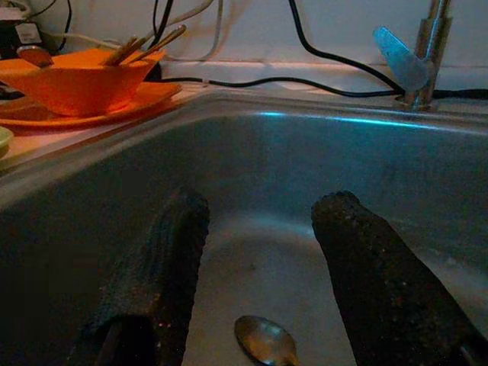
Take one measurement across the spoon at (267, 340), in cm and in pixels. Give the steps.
True size ≈ 5.6 cm
Opposite edges: (236, 340), (293, 340)
Size in pixels = 293 − 236 = 57 px
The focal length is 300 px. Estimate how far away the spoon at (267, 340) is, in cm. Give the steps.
Distance = focal length × true size ÷ size in pixels = 300 × 5.6 ÷ 57 = 29.5 cm
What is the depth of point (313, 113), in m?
0.346
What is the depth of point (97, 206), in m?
0.262
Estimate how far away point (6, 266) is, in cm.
19.5
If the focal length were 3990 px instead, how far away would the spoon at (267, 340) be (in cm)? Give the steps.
Distance = focal length × true size ÷ size in pixels = 3990 × 5.6 ÷ 57 = 392.0 cm
